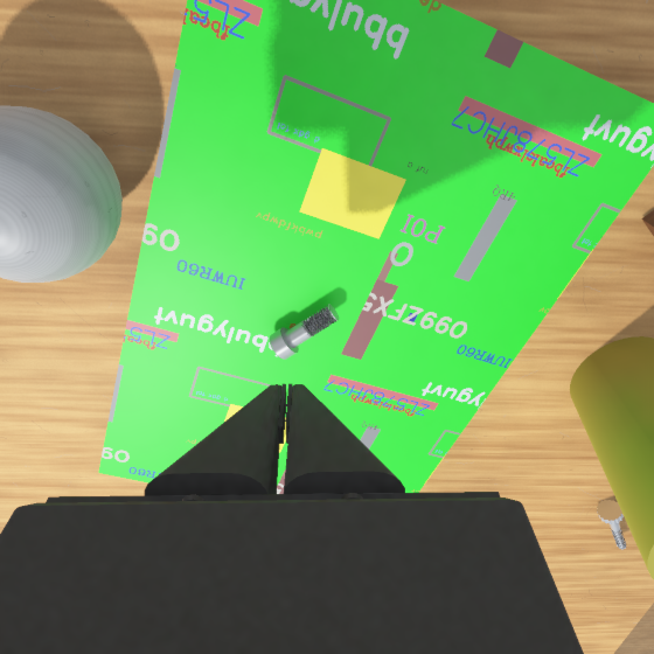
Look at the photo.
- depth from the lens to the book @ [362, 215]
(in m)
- 0.19 m
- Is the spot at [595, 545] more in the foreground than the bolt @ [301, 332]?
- No
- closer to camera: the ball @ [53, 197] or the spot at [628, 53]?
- The ball @ [53, 197]
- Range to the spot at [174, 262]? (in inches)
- 8 in
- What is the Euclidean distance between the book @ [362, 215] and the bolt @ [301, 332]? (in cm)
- 5 cm
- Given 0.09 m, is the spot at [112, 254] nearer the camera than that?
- No
